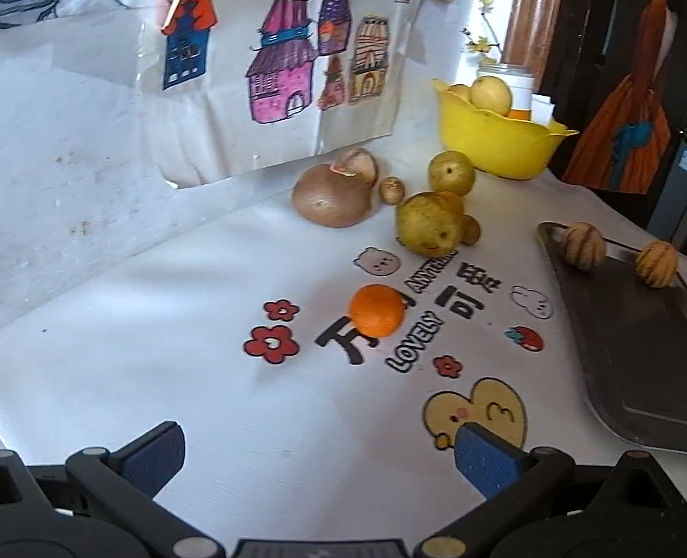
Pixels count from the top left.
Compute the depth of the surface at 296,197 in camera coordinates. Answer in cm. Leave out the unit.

34.1

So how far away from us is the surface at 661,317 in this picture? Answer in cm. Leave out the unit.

33.9

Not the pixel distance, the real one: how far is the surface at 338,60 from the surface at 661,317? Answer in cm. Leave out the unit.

40.6

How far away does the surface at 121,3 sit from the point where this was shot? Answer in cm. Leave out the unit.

18.5

